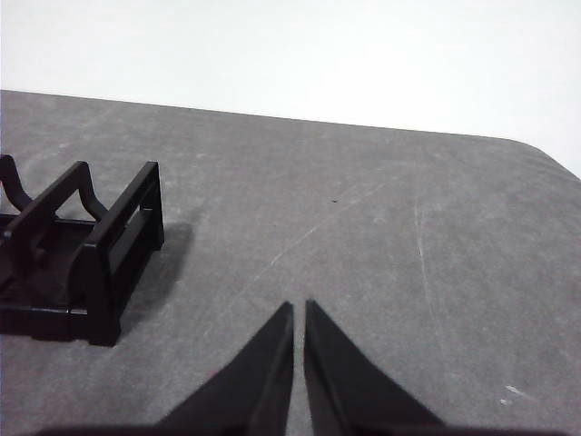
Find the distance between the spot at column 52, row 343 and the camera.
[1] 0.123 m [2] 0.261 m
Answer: [2]
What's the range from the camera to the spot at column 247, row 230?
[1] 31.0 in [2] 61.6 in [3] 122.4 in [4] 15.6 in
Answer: [4]
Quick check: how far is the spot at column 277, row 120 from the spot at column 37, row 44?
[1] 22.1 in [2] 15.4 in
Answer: [2]
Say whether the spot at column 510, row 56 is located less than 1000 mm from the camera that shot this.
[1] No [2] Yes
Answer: [2]
